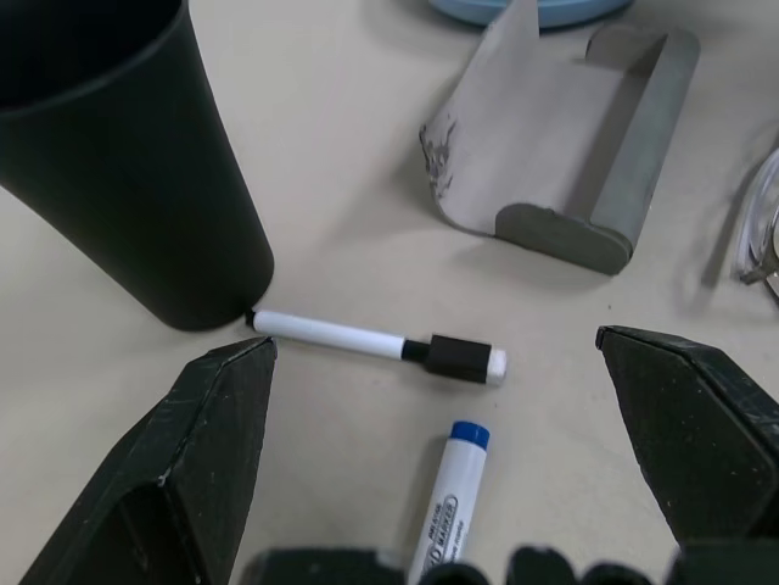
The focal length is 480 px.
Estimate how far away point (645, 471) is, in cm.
8.8
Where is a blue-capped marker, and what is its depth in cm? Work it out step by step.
Location: (455, 490)
Edges: (430, 500), (471, 512)
Apparent size = sqrt((471 - 430)^2 + (512 - 500)^2) = 43 px
Physical size: about 1.3 cm
Depth = focal length * physical size / apparent size = 480 * 1.3 / 43 = 14.5 cm
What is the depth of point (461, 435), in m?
0.153
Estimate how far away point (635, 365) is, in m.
0.090
